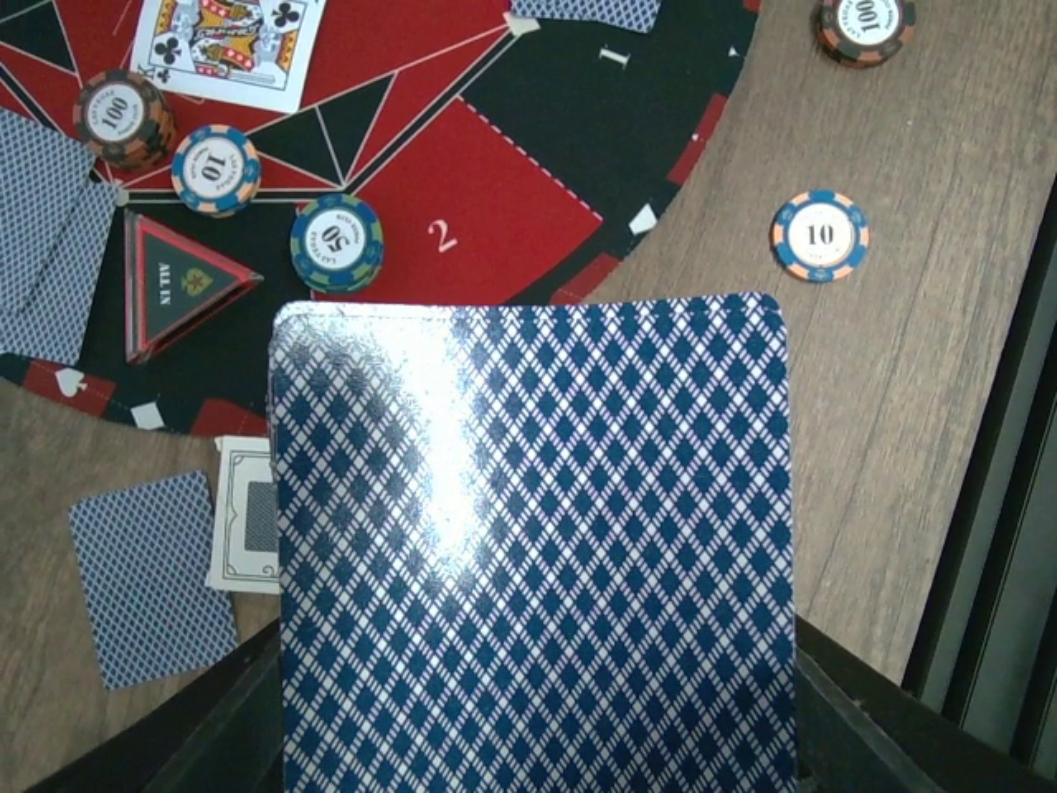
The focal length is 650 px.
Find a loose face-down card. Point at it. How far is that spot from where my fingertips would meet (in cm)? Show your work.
Where the fingertips would meet: pixel (539, 638), depth: about 9.5 cm
Loose face-down card: pixel (149, 579), depth: about 28.9 cm
Forward = object depth - fingertip depth = 28.9 - 9.5 = 19.4 cm
Right of the fingertips: about -17.5 cm
Down from the fingertips: about 4.5 cm
Total distance = sqrt(forward^2 + right^2 + down^2) = sqrt(19.4^2 + (-17.5)^2 + 4.5^2) = 26.5 cm
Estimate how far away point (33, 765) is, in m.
0.288
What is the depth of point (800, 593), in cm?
27.1
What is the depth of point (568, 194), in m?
0.285
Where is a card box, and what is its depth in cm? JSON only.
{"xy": [248, 512], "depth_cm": 26.9}
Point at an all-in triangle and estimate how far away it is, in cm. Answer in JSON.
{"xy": [182, 281], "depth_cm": 29.0}
